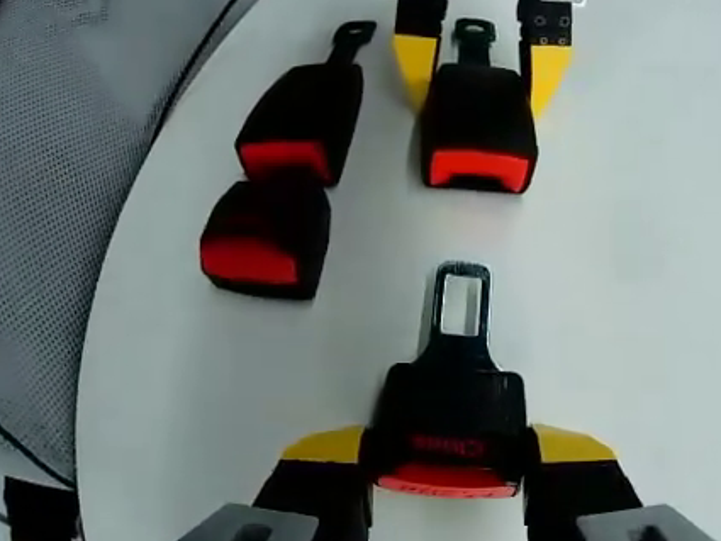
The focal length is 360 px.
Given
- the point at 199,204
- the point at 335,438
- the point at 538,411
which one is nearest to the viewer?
the point at 335,438

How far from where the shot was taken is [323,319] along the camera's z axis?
0.144 metres

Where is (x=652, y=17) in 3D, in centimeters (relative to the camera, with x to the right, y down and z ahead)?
(27.8, -27.2, 20.6)

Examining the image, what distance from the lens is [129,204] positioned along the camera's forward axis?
0.192 meters

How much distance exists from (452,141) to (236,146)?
96 millimetres

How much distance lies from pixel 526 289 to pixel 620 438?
0.076m

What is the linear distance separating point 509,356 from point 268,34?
11.50 inches

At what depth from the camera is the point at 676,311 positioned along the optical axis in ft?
0.389

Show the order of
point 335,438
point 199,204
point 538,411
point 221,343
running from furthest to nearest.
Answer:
point 199,204 > point 221,343 > point 538,411 > point 335,438

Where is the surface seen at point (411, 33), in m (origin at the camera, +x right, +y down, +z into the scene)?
(0.018, -0.108, 0.137)

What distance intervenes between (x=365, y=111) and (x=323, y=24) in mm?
125

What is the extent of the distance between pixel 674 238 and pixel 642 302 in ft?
0.157

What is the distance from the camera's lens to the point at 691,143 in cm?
15.2

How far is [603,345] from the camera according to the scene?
0.121 meters

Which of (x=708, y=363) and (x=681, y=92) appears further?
(x=681, y=92)

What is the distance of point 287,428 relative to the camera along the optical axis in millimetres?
129

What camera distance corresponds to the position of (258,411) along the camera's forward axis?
13.3cm

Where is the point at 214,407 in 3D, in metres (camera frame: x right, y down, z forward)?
(-0.064, 0.056, 0.136)

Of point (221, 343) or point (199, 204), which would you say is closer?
point (221, 343)

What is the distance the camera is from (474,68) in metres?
0.152

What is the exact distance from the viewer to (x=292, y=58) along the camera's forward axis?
223mm

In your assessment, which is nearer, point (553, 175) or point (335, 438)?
point (335, 438)

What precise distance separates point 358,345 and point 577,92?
7.82 inches
